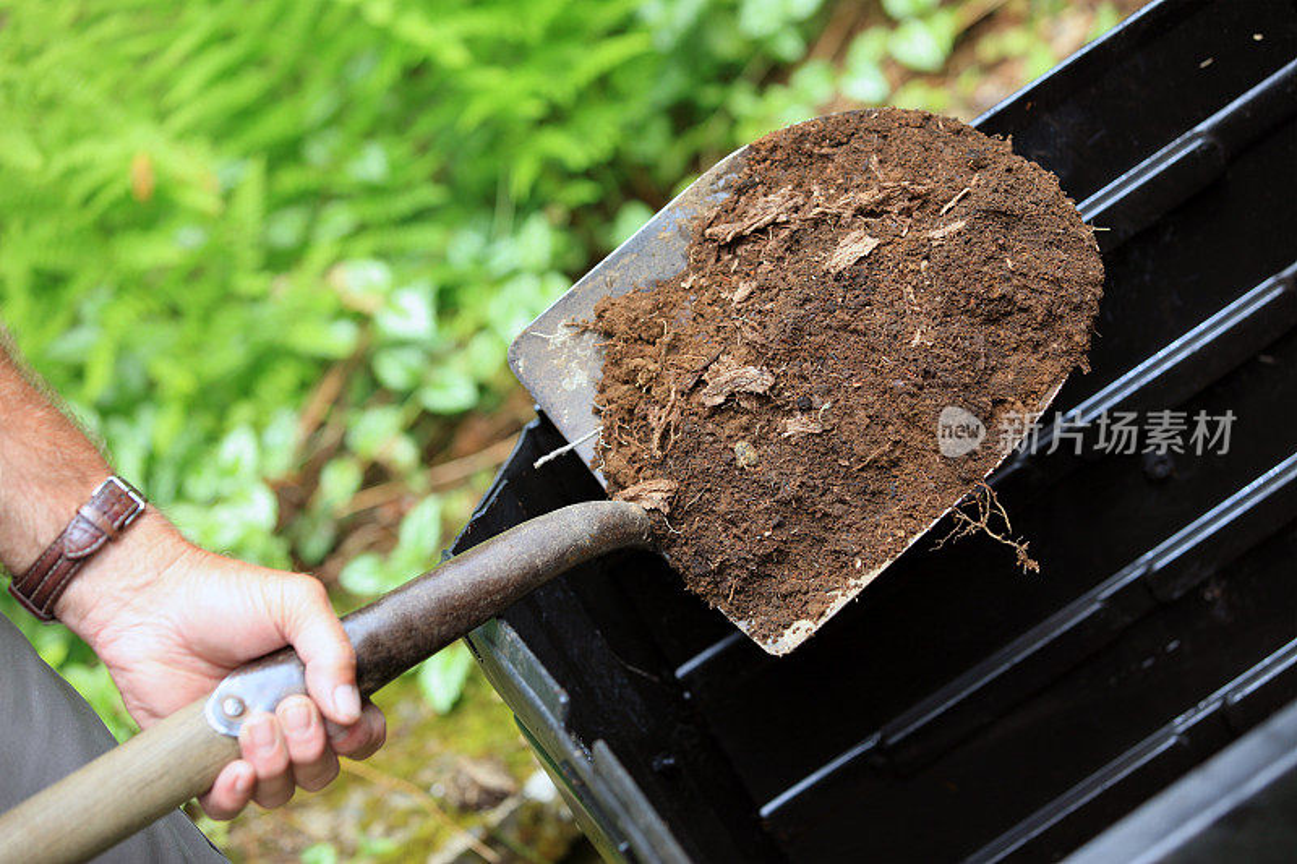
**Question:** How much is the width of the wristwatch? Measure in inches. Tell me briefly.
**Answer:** I'd put it at 0.7 in.

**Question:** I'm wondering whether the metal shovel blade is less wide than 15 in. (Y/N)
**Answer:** Y.

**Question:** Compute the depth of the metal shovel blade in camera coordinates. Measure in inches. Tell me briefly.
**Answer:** It's about 29.2 in away.

